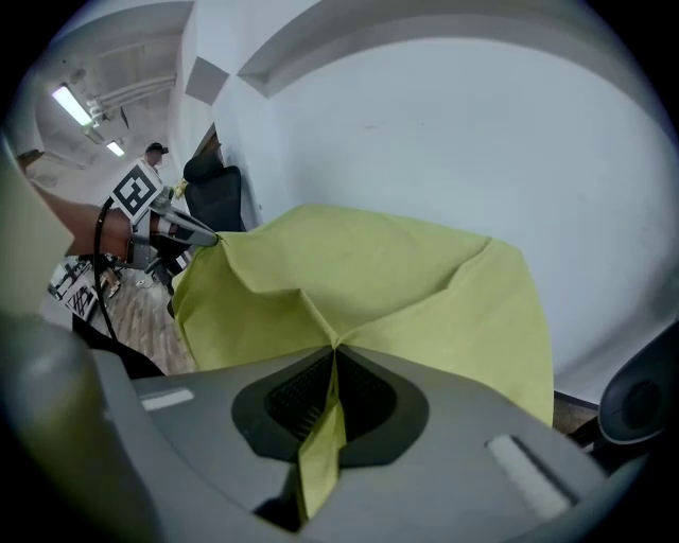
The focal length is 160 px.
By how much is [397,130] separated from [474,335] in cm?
57.1

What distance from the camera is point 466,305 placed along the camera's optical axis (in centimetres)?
21.5

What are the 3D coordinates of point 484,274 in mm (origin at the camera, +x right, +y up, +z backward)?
(294, -12, -258)

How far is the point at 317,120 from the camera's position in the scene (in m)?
0.516

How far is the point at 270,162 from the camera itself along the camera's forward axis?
0.741 meters

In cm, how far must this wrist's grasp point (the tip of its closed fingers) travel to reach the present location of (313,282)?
16.6

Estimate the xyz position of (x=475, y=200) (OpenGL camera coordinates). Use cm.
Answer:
(40.4, 20.0, -36.6)

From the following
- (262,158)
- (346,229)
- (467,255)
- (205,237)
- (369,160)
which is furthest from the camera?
(262,158)

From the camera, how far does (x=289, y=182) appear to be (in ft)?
2.736

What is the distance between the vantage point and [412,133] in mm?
372

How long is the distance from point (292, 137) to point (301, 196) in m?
0.313

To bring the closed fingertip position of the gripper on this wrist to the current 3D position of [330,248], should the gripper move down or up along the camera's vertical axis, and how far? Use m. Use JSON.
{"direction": "up", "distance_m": 0.098}

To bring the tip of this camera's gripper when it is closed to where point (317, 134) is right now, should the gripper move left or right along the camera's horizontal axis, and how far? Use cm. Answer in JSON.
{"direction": "left", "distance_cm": 8.4}

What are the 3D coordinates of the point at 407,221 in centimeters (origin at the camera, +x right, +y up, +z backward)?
(21.2, 14.7, -46.1)

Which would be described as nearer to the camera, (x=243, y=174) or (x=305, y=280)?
(x=305, y=280)

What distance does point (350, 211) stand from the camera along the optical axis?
1.821ft

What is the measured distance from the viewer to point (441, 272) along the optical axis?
0.276m

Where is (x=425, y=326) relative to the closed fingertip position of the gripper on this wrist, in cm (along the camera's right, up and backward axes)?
(13.0, -2.9, -9.6)

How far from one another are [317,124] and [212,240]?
0.638m

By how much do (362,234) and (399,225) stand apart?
126 millimetres

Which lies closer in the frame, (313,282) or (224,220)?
(313,282)

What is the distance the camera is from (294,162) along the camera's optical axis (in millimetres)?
726

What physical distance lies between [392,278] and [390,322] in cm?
9.3

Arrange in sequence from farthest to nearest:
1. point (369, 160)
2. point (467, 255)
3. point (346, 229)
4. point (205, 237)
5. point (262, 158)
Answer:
point (262, 158)
point (369, 160)
point (346, 229)
point (467, 255)
point (205, 237)

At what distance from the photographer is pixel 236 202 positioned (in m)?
0.733

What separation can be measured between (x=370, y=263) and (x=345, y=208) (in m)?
0.351

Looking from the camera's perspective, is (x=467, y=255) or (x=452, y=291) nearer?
(x=452, y=291)
